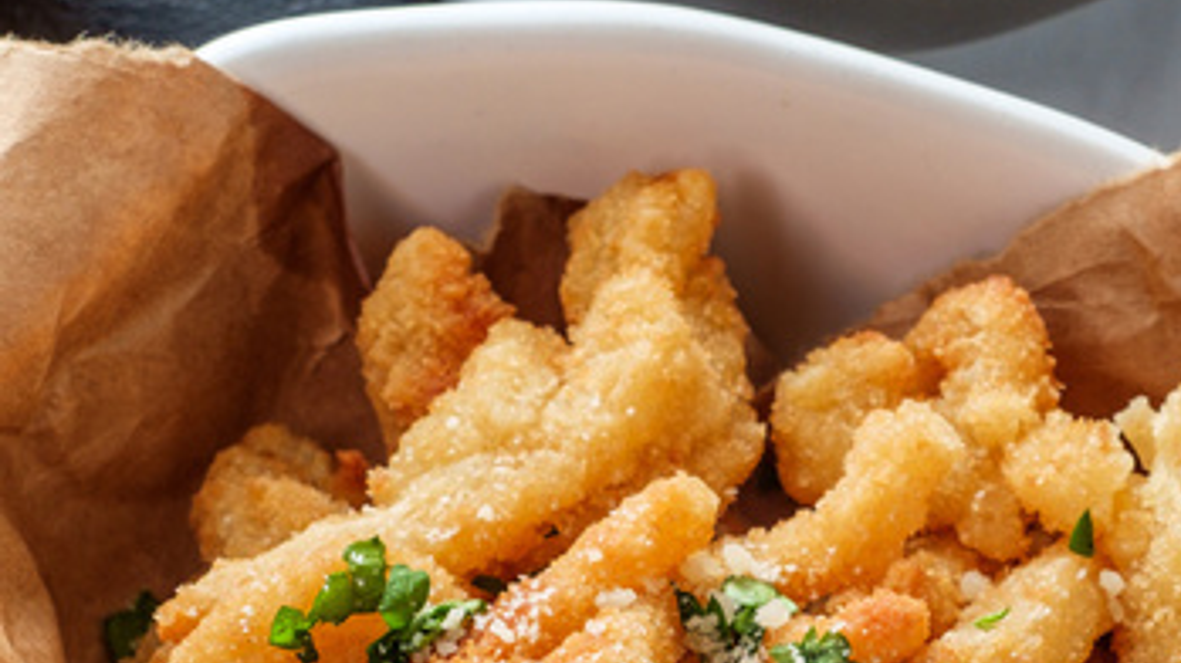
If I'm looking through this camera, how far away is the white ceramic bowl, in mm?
384 mm
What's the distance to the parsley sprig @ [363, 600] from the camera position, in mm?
335 mm
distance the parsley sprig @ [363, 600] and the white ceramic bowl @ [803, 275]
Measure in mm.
74 mm
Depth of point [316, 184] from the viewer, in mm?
372 mm
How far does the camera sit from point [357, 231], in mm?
378 mm
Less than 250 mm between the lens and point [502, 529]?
no
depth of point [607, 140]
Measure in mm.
371 mm
